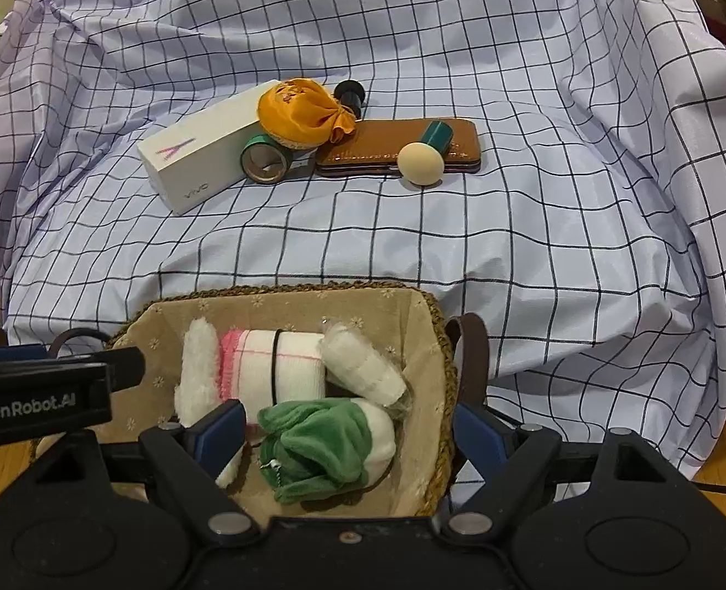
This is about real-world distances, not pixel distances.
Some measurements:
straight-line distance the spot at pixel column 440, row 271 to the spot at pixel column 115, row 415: 252mm
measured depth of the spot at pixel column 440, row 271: 284mm
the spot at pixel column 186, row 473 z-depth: 67mm
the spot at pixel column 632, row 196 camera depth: 299mm
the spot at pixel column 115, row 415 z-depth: 241mm
